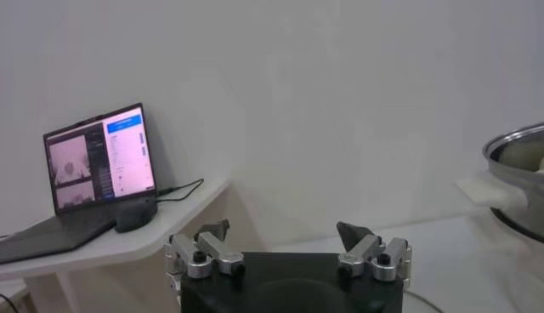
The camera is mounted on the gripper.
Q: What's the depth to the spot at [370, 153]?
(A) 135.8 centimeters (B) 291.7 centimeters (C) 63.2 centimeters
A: (C) 63.2 centimeters
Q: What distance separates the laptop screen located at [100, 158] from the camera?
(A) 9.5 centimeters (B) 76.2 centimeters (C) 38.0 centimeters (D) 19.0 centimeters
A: (B) 76.2 centimeters
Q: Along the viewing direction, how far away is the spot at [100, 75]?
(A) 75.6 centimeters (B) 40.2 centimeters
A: (A) 75.6 centimeters
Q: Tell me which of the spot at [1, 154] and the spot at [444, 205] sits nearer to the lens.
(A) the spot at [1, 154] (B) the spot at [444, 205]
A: (B) the spot at [444, 205]
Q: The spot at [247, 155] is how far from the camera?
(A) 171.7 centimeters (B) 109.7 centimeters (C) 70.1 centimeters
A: (C) 70.1 centimeters
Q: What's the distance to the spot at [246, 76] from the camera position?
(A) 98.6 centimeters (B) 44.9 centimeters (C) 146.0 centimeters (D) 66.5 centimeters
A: (D) 66.5 centimeters
